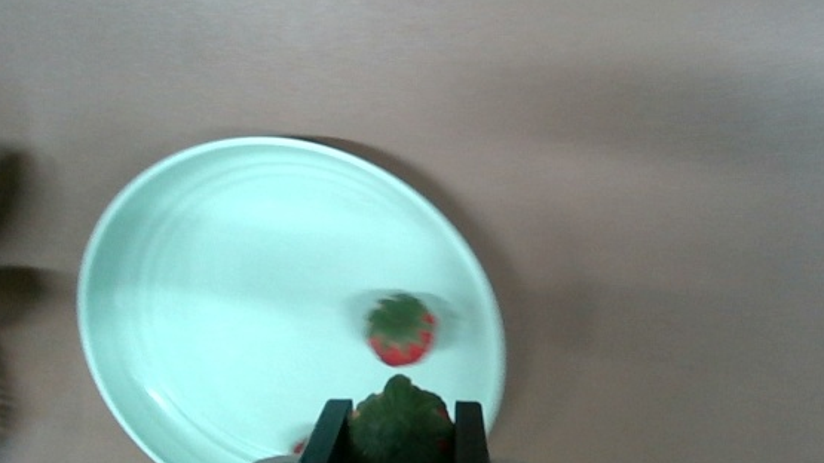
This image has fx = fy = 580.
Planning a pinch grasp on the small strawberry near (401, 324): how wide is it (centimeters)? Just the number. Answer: 3.1
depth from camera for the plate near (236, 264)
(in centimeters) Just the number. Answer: 27.8
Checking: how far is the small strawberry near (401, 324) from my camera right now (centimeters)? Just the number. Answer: 25.2
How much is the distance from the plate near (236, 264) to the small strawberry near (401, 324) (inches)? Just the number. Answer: 3.5
